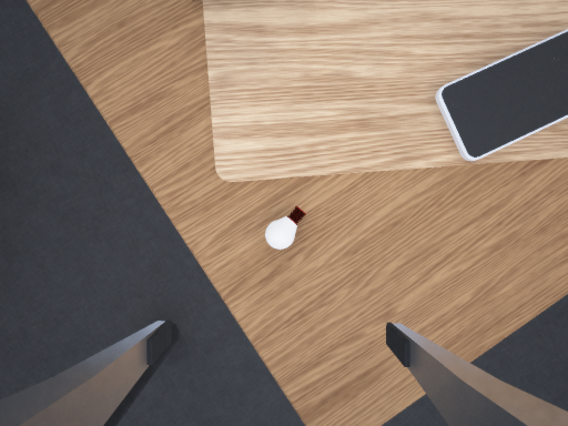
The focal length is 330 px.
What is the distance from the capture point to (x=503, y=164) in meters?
0.30

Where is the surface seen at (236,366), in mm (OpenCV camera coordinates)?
(-154, 500, 1086)

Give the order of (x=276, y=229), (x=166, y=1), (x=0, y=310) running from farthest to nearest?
(x=0, y=310) > (x=166, y=1) > (x=276, y=229)

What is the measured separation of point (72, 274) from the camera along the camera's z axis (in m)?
1.06

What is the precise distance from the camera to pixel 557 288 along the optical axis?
296 mm

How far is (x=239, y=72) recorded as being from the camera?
0.928 feet

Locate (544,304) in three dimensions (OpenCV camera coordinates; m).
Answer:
(0.230, 0.081, 0.295)

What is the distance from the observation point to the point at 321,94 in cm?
28.6

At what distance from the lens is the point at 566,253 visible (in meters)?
0.30

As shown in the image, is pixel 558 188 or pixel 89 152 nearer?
pixel 558 188

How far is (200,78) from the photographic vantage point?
0.929ft

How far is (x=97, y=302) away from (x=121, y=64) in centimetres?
100.0

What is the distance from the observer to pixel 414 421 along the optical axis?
3.650ft

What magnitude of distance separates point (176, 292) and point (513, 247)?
3.231 feet

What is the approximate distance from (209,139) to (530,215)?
0.29 m

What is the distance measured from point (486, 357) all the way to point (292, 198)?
119.4cm

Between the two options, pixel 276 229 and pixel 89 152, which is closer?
pixel 276 229
